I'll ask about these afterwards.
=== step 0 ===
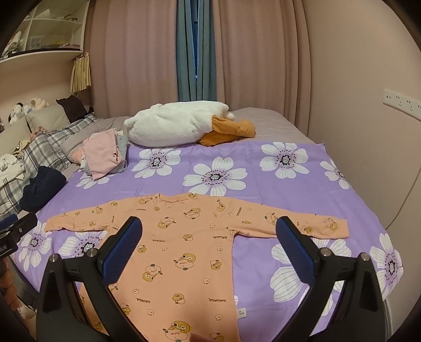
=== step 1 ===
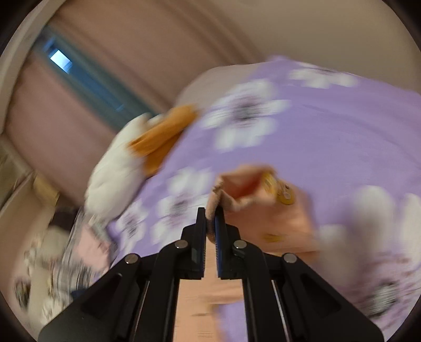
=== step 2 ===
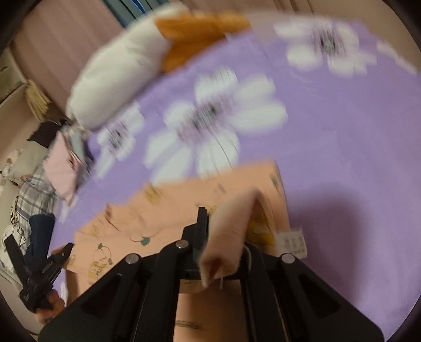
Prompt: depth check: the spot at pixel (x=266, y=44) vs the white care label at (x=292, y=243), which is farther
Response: the spot at pixel (x=266, y=44)

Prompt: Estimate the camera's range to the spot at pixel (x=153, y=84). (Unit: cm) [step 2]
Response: about 34.4 centimetres

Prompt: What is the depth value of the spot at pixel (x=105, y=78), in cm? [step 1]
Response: about 90.1 centimetres

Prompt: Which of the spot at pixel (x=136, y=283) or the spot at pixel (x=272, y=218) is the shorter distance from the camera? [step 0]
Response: the spot at pixel (x=136, y=283)

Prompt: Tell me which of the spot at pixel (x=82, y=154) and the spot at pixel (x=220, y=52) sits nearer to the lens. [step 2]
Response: the spot at pixel (x=220, y=52)

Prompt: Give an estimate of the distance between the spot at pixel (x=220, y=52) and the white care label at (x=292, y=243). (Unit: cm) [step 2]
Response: about 34.4 centimetres

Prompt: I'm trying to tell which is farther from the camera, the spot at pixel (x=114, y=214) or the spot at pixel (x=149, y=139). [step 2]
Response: the spot at pixel (x=149, y=139)

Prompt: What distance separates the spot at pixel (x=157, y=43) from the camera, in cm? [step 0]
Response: about 108.8 centimetres

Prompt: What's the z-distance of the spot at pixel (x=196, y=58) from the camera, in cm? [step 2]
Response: about 29.6 centimetres

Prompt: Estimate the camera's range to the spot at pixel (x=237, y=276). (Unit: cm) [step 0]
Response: about 27.7 centimetres

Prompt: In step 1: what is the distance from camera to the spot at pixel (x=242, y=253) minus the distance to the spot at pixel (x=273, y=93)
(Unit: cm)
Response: about -34.7 centimetres

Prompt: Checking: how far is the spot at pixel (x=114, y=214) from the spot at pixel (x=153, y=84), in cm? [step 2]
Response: about 31.4 centimetres

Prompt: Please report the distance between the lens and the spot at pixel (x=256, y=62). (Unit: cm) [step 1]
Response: about 109.9 centimetres

